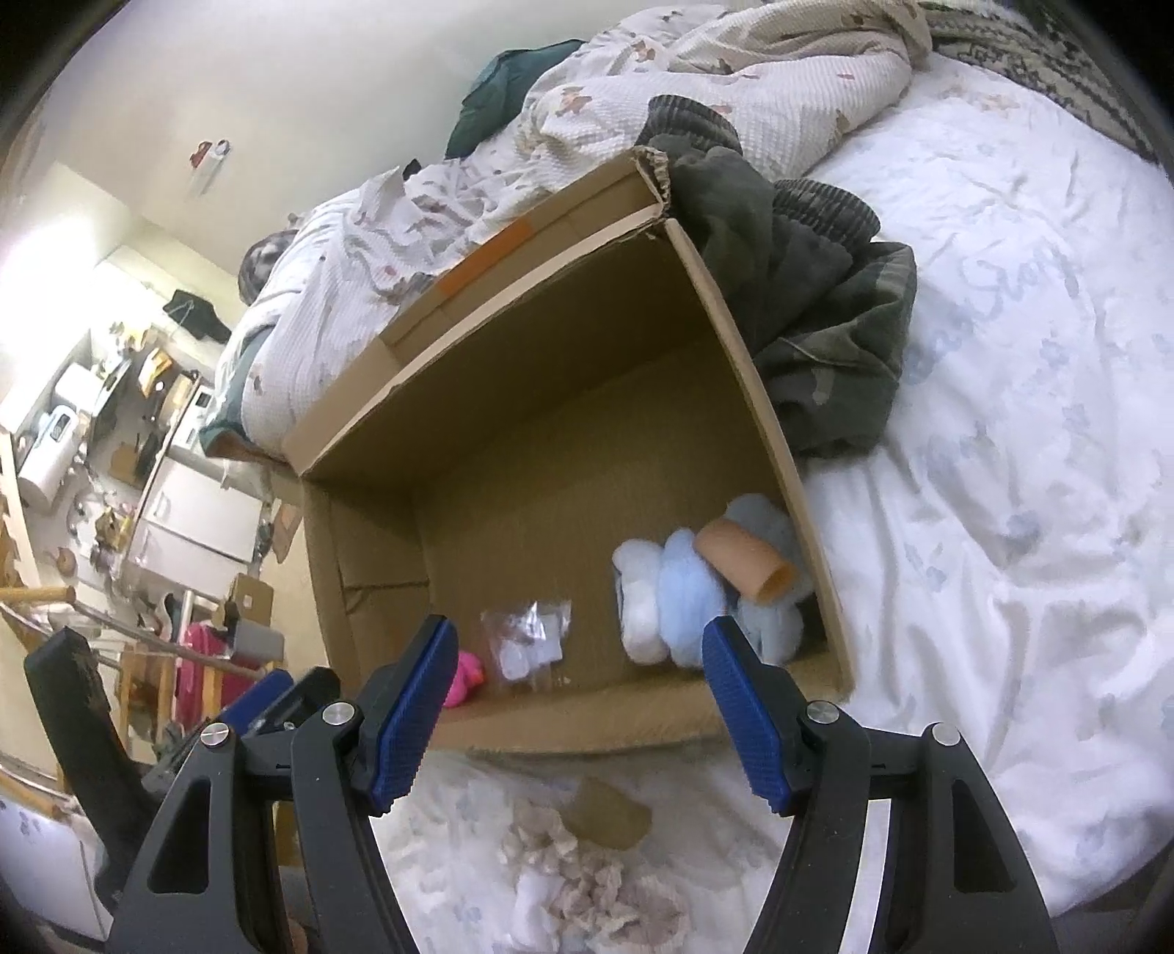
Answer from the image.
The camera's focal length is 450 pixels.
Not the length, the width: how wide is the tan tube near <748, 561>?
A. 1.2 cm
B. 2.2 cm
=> B.
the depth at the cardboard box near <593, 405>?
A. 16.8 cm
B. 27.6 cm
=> B.
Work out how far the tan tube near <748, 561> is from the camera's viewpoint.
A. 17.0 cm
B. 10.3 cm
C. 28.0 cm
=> A.
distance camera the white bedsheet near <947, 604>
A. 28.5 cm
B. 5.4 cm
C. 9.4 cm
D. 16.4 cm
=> D.
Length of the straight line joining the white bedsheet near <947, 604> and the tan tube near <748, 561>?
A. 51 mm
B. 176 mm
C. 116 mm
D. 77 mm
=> C.
